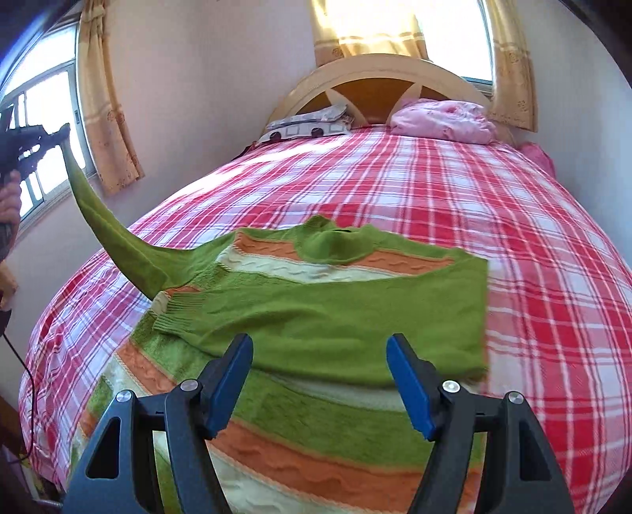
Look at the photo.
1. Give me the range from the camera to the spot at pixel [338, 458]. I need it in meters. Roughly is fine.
Estimated at 0.13 m.
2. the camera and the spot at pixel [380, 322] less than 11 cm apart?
No
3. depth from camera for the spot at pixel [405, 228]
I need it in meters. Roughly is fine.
0.35 m.
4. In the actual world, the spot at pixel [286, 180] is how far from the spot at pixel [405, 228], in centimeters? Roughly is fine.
Around 40 cm.
